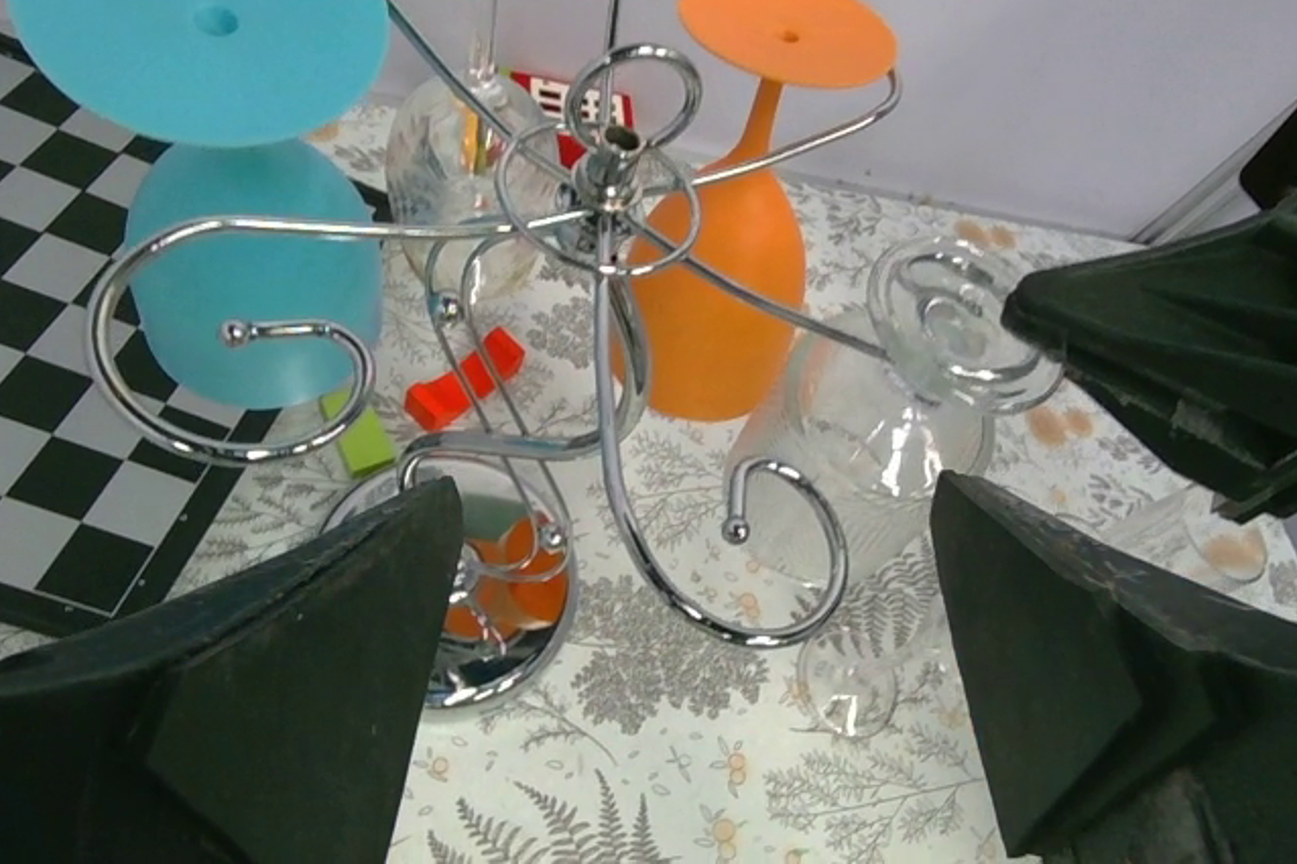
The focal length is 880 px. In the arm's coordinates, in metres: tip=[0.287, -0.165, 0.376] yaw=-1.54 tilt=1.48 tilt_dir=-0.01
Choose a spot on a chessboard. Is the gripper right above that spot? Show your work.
Chessboard: at (25, 517)
Where the gripper would land: (431, 802)
Offset right in the picture ~ -0.206 m
Offset up in the picture ~ 0.108 m
Picture right, in the arm's axes = (cos(yaw), sin(yaw)) = (cos(-1.54), sin(-1.54)) = (0.031, -1.000)
Picture up, in the arm's axes = (-sin(yaw), cos(yaw)) = (1.000, 0.031)
Move = offset right * picture right + offset up * picture up = -0.206 * (0.031, -1.000) + 0.108 * (1.000, 0.031) = (0.102, 0.209) m
Goal = tip + move = (0.287, -0.165) + (0.102, 0.209) = (0.389, 0.044) m
Distance to move = sqrt(0.102**2 + 0.209**2) = 0.233 m
Lined up (within 0.02 m)? 0.233 >= 0.02, so no
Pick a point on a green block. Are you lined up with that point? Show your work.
Green block: at (360, 458)
Where the gripper would land: (431, 802)
Offset right in the picture ~ -0.069 m
Offset up in the picture ~ 0.175 m
Picture right, in the arm's axes = (cos(yaw), sin(yaw)) = (cos(-1.54), sin(-1.54)) = (0.031, -1.000)
Picture up, in the arm's axes = (-sin(yaw), cos(yaw)) = (1.000, 0.031)
Move = offset right * picture right + offset up * picture up = -0.069 * (0.031, -1.000) + 0.175 * (1.000, 0.031) = (0.173, 0.074) m
Goal = tip + move = (0.287, -0.165) + (0.173, 0.074) = (0.460, -0.091) m
Distance to move = sqrt(0.173**2 + 0.074**2) = 0.188 m
Lined up (within 0.02 m)? 0.188 >= 0.02, so no
